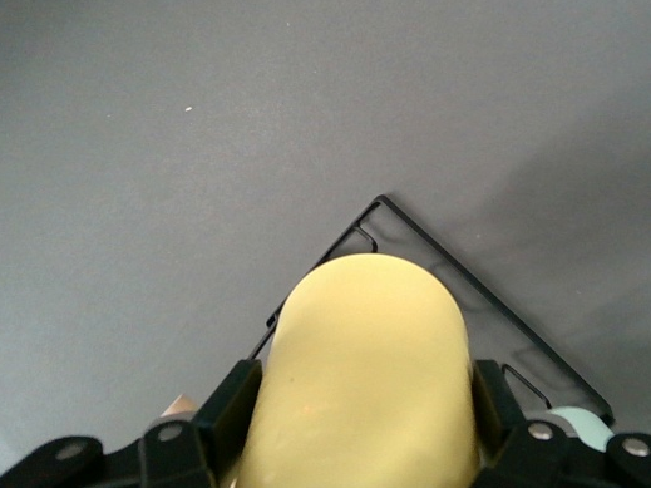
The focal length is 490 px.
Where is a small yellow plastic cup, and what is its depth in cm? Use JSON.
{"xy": [361, 383], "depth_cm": 11.8}
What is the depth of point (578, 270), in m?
0.318
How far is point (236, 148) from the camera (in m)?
0.330
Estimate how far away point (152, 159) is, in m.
0.342
